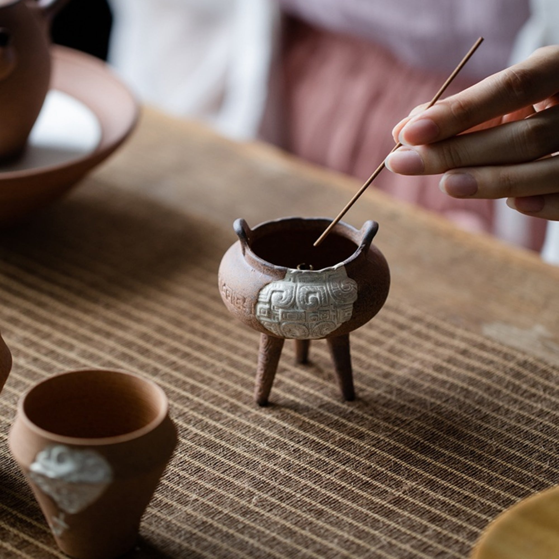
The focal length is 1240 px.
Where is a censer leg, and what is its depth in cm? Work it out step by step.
Pixel: (266, 366)
Endpoints: (259, 405), (272, 336)
Span in pixels = sqrt((272 - 259)^2 + (405 - 336)^2) = 70 px
True span: about 3.1 cm
Depth = focal length * true span / span in pixels = 1240 * 3.1 / 70 = 54.9 cm
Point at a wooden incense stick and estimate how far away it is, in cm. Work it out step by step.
Pixel: (398, 144)
Endpoints: (316, 244), (482, 37)
Span in pixels = sqrt((482 - 316)^2 + (244 - 37)^2) = 265 px
True span: about 10.9 cm
Depth = focal length * true span / span in pixels = 1240 * 10.9 / 265 = 51.0 cm
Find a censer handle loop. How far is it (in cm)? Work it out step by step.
Pixel: (242, 233)
Endpoints: (239, 217), (243, 255)
Span in pixels = sqrt((243 - 239)^2 + (255 - 217)^2) = 38 px
True span: about 1.6 cm
Depth = focal length * true span / span in pixels = 1240 * 1.6 / 38 = 52.2 cm
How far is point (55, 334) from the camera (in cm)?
58.9
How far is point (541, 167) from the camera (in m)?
0.520
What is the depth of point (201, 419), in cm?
53.7
